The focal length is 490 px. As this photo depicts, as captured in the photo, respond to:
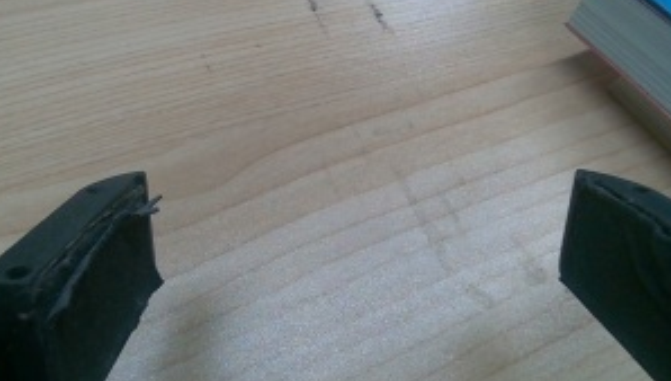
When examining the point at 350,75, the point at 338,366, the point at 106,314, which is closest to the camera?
the point at 106,314

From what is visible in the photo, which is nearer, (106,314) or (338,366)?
(106,314)

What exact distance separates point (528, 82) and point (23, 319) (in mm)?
155

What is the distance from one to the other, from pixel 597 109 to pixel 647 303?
9.9 cm

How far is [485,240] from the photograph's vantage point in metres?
0.133

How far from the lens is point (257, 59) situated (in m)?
0.161

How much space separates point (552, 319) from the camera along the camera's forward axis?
12.4 cm

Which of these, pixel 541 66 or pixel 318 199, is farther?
pixel 541 66

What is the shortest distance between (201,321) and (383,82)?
92mm

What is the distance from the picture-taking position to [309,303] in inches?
4.79

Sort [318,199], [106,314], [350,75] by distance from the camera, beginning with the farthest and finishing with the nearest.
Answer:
[350,75] > [318,199] > [106,314]

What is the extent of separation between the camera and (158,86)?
152mm

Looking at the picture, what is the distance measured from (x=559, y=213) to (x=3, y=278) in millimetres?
131

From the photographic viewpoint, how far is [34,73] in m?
0.153

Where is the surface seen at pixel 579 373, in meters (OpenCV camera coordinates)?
(0.056, 0.042, 0.118)

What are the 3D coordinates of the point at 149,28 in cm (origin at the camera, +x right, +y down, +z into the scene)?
(-6.5, -5.7, 16.5)

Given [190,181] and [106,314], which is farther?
[190,181]

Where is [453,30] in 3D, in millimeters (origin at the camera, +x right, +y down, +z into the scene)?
(42, -57, 173)

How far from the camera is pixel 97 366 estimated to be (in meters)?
0.072

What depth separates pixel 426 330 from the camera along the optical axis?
0.395 feet

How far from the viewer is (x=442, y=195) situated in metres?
0.139

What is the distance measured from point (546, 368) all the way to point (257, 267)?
0.072 m

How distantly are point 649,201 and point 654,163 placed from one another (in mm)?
83
